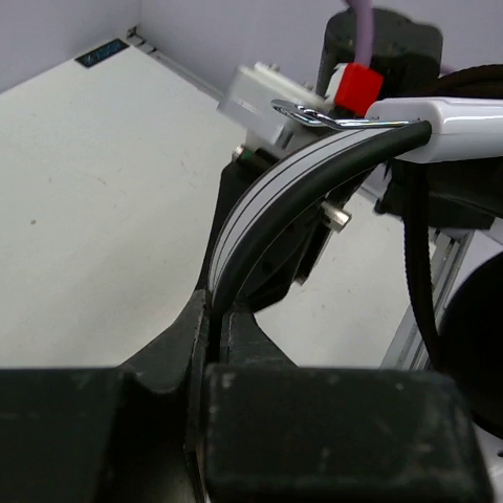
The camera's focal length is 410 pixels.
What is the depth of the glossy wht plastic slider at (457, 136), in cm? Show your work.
Real span ≈ 1.6 cm
Edge pixels: (457, 99), (457, 159)
Span in the image = 159 − 99 = 60 px
Distance = focal length × real span ÷ span in the image = 410 × 1.6 ÷ 60 = 10.9 cm
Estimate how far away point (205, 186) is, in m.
0.636
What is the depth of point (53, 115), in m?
0.639
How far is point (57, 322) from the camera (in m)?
0.482
